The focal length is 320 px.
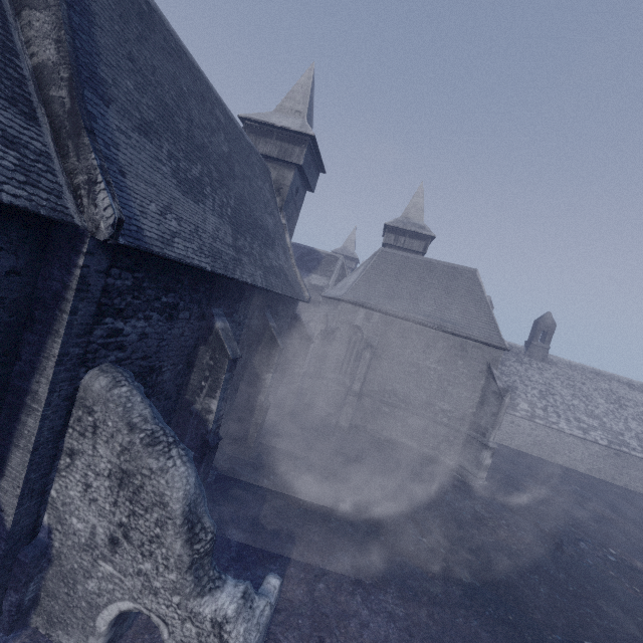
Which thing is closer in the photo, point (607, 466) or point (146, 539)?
point (146, 539)

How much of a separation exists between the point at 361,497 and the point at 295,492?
2847mm

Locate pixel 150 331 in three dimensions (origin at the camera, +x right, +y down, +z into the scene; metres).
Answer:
(-3.68, 0.20, 6.90)

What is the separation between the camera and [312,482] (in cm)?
1297

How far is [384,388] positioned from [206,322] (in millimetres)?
13792

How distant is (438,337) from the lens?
1917cm

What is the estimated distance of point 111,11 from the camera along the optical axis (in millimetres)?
6652

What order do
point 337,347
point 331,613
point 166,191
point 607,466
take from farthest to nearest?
point 607,466 → point 337,347 → point 331,613 → point 166,191

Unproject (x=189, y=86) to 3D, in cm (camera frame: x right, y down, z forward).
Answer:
(-397, -705, 966)

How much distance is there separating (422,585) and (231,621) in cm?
699

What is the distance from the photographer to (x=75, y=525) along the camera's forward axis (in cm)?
554

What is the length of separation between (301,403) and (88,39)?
18296 mm

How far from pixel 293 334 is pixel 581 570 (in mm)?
15713

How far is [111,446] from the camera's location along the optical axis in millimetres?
5379

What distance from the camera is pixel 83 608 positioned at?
5.44 m

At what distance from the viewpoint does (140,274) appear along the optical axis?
614 centimetres

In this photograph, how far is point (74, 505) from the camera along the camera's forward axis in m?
5.55

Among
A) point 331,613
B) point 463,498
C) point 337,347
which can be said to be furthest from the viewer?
point 337,347

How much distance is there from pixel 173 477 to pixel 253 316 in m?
7.58

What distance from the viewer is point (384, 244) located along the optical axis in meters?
28.8

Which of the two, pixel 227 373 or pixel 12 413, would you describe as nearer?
pixel 12 413

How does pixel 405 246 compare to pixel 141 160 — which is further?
pixel 405 246

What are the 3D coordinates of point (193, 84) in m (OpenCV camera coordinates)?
(-3.98, -7.36, 10.00)
